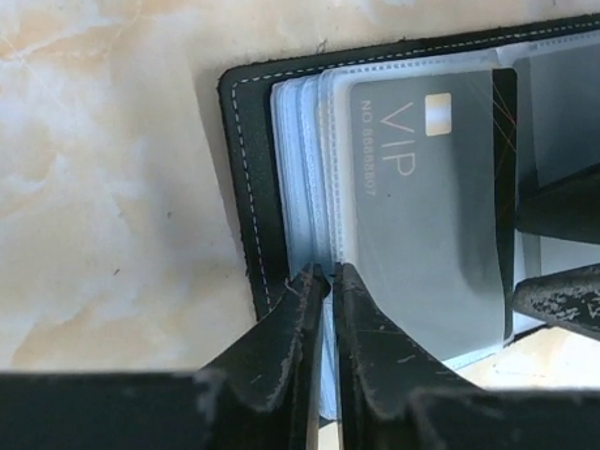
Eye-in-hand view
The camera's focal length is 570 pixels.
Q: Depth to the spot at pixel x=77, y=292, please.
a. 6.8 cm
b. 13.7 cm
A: b
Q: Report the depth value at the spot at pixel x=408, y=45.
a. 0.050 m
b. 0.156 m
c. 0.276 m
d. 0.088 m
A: b
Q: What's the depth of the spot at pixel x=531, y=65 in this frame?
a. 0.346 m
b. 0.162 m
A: b
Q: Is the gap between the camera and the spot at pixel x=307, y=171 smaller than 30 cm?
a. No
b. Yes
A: b
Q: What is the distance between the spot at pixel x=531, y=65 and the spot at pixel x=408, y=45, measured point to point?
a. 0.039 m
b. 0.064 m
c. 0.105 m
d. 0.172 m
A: a
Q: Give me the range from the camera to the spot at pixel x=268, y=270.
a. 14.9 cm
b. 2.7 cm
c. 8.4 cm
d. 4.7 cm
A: a
